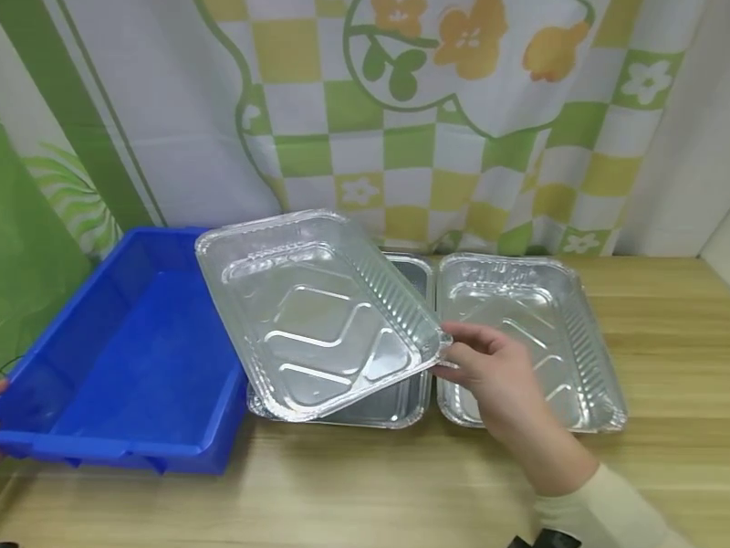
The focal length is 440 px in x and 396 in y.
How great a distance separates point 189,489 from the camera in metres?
0.468

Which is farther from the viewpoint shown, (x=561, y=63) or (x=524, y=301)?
(x=524, y=301)

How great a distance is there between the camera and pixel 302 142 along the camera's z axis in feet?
1.989

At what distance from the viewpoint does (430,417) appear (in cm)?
52.3

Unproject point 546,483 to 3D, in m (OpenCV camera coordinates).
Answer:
(0.150, 0.191, 0.351)

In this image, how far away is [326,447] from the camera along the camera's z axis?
498 millimetres

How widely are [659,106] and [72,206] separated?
851mm

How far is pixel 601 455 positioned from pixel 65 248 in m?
0.791

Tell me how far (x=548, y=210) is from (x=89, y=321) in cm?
69.6

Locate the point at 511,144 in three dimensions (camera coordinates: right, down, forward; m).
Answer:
(0.192, -0.188, 0.580)

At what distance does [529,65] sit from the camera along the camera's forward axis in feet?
1.638

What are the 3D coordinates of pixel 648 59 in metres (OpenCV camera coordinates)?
(0.326, -0.273, 0.507)

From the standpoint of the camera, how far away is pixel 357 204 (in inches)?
27.02

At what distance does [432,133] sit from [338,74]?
0.500 ft

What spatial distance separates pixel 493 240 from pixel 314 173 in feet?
1.006

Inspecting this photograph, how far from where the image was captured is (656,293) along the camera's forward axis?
0.682 metres

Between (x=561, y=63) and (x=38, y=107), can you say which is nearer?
(x=561, y=63)

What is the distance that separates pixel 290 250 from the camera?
0.640 m

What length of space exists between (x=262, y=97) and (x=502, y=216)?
38.4 centimetres

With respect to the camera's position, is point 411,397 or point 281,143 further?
point 281,143

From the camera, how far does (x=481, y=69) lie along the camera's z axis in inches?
21.14
